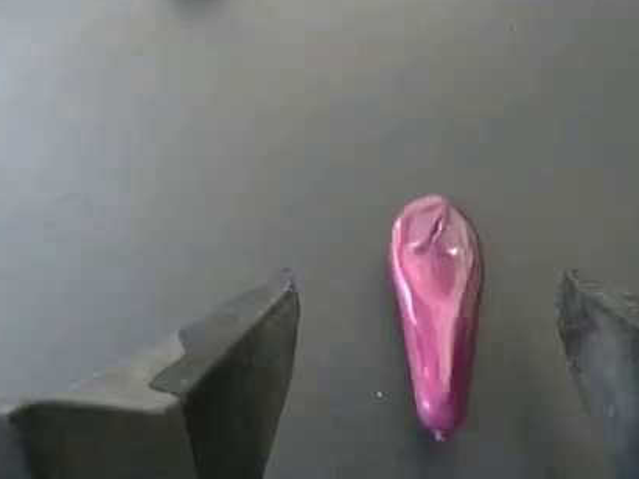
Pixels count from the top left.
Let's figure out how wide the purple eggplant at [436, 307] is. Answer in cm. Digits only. 1.9
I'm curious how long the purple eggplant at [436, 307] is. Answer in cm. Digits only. 5.6
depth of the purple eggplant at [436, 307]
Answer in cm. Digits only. 11.5
